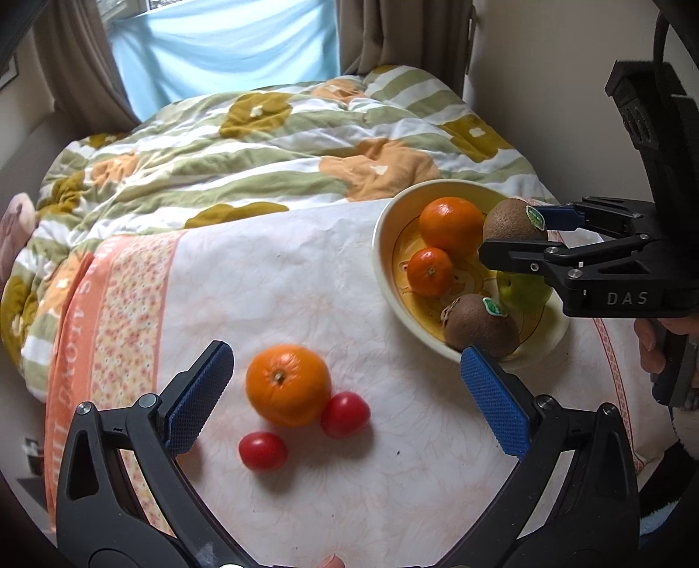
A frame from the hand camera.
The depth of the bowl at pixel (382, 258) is 0.218 m.
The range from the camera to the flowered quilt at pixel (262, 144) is 0.658 m.
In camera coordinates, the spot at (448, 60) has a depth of 0.934 m.
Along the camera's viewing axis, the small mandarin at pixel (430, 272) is 0.197 m out.
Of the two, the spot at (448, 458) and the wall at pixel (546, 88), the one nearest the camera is the spot at (448, 458).
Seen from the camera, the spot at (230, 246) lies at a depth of 0.260 m.
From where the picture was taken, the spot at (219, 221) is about 0.520 m away.
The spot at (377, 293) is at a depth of 0.229 m.
